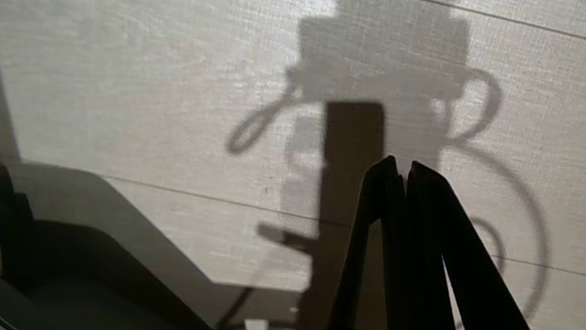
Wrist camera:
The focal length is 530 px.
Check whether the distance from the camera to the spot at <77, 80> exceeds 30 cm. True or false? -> True
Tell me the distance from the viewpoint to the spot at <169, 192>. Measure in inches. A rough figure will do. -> About 19 in
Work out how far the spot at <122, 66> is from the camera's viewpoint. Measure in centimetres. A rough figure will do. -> About 44 cm
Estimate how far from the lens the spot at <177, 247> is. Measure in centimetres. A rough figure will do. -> About 49 cm
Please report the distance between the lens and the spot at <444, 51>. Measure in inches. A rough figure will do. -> About 16 in
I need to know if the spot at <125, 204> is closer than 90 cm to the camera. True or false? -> True
